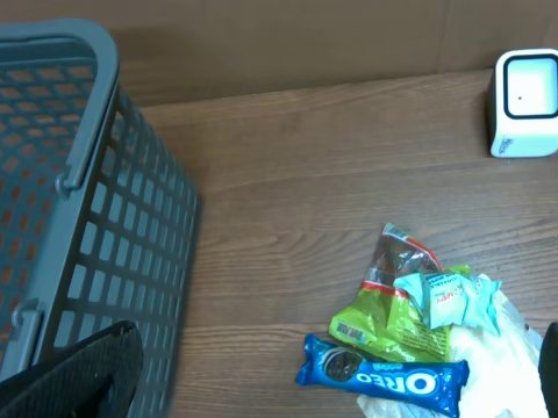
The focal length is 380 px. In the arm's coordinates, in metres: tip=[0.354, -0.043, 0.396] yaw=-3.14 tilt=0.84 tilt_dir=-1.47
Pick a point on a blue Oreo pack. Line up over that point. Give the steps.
Blue Oreo pack: at (383, 377)
Going straight down, the gripper lands at: (367, 358)
Offset right in the picture ≈ 0.017 m
Offset up in the picture ≈ -0.020 m
Picture right, in the arm's axes = (cos(yaw), sin(yaw)) = (cos(-3.14), sin(-3.14)) = (-1.000, -0.002)
Picture up, in the arm's axes = (-sin(yaw), cos(yaw)) = (0.002, -1.000)
Move = offset right × picture right + offset up × picture up = 0.017 × (-1.000, -0.002) + (-0.020) × (0.002, -1.000) = (-0.017, 0.020) m
Goal = tip + move = (0.354, -0.043) + (-0.017, 0.020) = (0.337, -0.023) m
Length of the move = √((-0.017)² + 0.020²) = 0.026 m
Lined up before moving (within 0.02 m)? 0.026 ≥ 0.02, so no
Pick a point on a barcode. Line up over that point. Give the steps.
Barcode: at (349, 332)
Going straight down, the gripper lands at: (367, 358)
Offset right in the picture ≈ -0.021 m
Offset up in the picture ≈ 0.028 m
Picture right, in the arm's axes = (cos(yaw), sin(yaw)) = (cos(-3.14), sin(-3.14)) = (-1.000, -0.002)
Picture up, in the arm's axes = (-sin(yaw), cos(yaw)) = (0.002, -1.000)
Move = offset right × picture right + offset up × picture up = -0.021 × (-1.000, -0.002) + 0.028 × (0.002, -1.000) = (0.021, -0.028) m
Goal = tip + move = (0.354, -0.043) + (0.021, -0.028) = (0.375, -0.071) m
Length of the move = √(0.021² + (-0.028)²) = 0.035 m
Lined up before moving (within 0.02 m)? 0.035 ≥ 0.02, so no
